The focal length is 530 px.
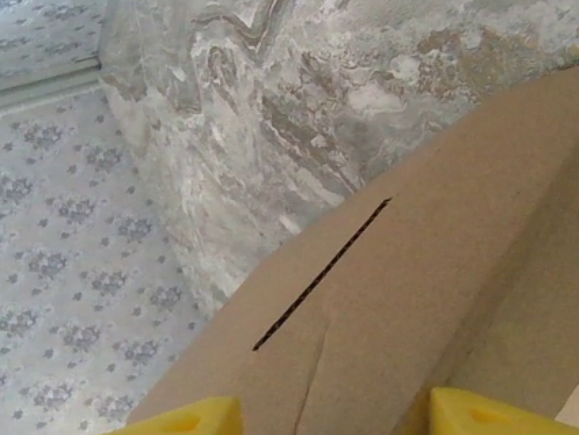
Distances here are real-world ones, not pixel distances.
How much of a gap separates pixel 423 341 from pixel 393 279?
0.086ft

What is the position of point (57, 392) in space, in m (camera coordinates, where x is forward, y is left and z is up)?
(0.770, 0.326, -0.247)

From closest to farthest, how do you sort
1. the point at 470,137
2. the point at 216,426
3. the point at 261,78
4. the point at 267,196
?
the point at 216,426 < the point at 470,137 < the point at 261,78 < the point at 267,196

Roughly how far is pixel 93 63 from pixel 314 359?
2.550ft

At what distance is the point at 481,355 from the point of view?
3.83 inches

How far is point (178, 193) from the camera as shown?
63.1 centimetres

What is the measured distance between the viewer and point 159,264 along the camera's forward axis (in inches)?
32.99

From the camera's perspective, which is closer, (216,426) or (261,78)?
(216,426)

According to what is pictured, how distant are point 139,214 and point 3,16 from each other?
34.0 cm

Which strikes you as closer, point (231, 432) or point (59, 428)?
point (231, 432)

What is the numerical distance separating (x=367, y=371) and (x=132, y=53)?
53.3 centimetres

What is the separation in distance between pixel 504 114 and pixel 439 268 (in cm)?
6.8

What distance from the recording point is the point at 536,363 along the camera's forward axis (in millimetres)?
110

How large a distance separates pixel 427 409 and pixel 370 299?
0.119ft

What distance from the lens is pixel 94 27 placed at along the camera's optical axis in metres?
0.685

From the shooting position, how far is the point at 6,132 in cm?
77.0

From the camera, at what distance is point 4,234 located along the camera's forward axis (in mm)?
760

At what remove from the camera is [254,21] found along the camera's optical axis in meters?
0.316

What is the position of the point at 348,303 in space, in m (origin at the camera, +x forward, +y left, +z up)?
(0.126, -0.014, -0.021)

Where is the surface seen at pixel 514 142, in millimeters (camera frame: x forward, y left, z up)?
(135, -59, 20)

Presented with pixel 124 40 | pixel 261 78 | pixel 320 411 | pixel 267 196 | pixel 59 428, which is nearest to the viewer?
pixel 320 411

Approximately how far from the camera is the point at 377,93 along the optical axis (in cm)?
24.3

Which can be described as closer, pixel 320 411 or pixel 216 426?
pixel 216 426
